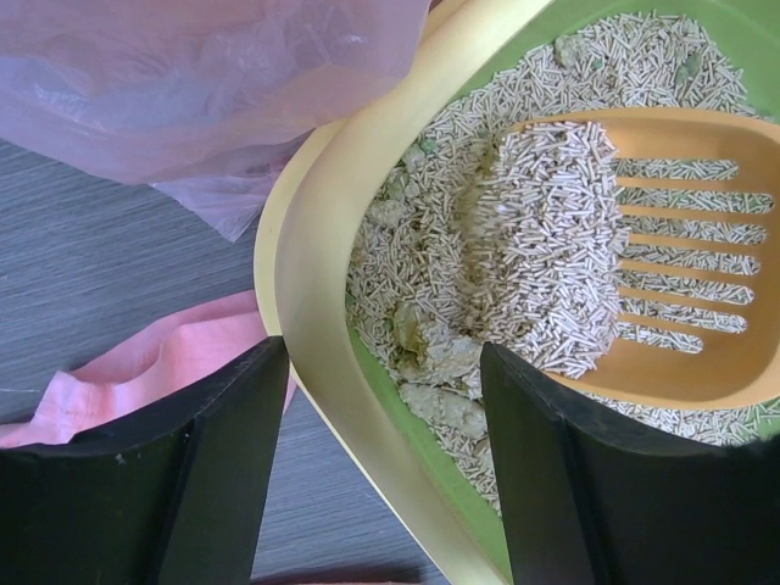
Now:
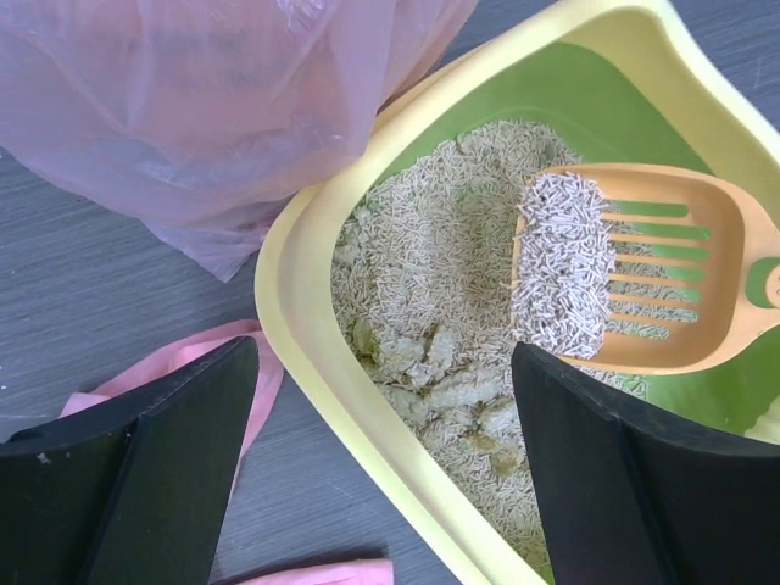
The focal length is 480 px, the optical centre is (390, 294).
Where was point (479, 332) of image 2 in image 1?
hidden
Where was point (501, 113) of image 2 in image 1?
[624, 4]
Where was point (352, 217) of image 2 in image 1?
[400, 160]
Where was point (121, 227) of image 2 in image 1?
hidden
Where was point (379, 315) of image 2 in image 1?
[429, 300]
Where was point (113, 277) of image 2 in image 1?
[99, 229]
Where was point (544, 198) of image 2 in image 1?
moved
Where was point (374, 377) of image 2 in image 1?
[419, 379]
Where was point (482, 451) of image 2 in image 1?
hidden
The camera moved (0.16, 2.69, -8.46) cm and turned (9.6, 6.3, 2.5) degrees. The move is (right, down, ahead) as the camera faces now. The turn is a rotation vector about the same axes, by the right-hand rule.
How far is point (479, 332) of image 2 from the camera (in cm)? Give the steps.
In image 1: hidden, so can't triangulate
Depth: about 33.3 cm
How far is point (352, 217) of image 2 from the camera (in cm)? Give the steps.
In image 1: (400, 160)
Lens distortion: small
Without the rotation = (400, 160) rotated by (-9.6, -6.3, -2.5) degrees = (344, 244)
Parallax in y = 244 - 217 = 27 px
Pixels from centre = 244 - 294 = -50 px
Depth = (focal length * move down - pixels from centre * move ahead) / parallax = (480 * 2.69 - (-50) * (-8.46)) / 27 = (1291.2 - 423) / 27 = 868.2 / 27 = 32.2 cm
